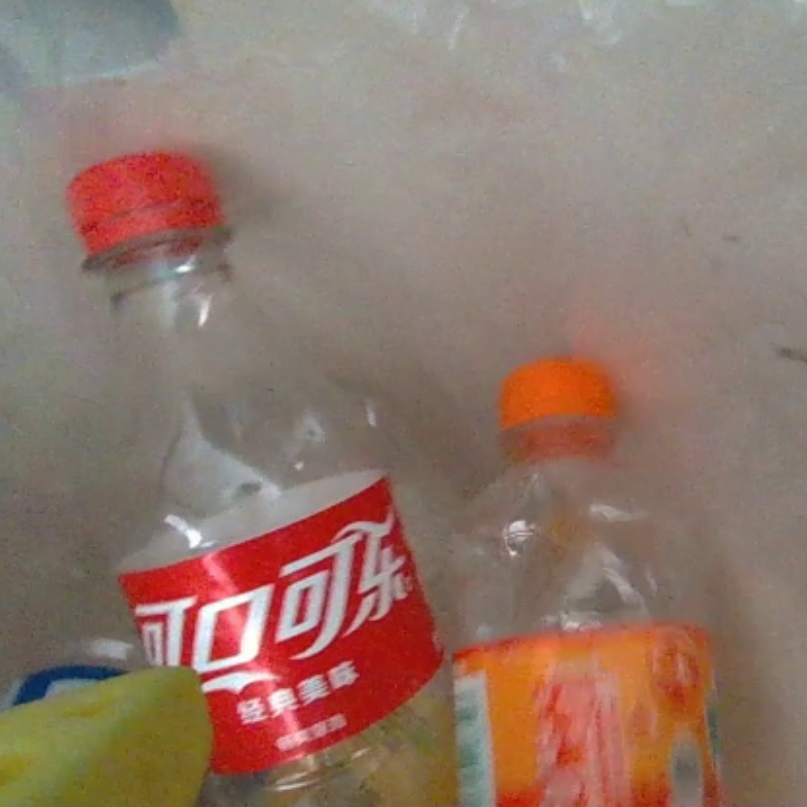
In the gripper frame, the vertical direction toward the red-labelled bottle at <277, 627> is down.
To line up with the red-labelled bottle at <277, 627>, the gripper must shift left.
